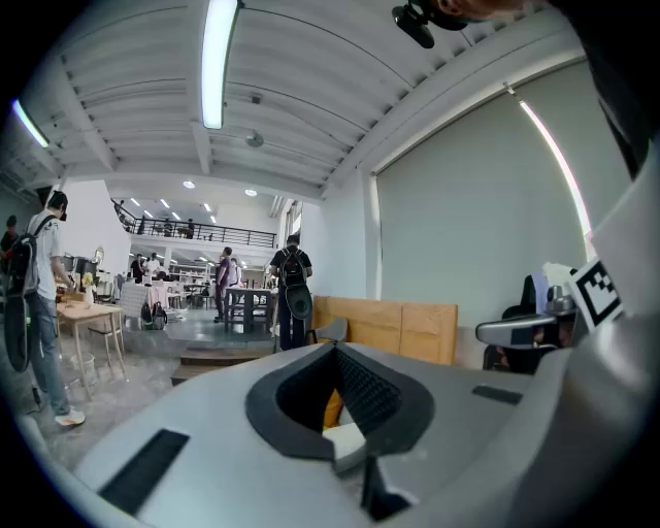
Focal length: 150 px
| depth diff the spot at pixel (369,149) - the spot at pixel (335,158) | -0.41 m. |
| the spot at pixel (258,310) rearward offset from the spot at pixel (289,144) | 1.65 m. |
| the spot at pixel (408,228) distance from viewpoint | 1.38 m. |
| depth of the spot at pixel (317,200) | 2.65 m. |
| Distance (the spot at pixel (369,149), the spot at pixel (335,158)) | 0.59 m. |
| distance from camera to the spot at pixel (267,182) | 2.22 m. |
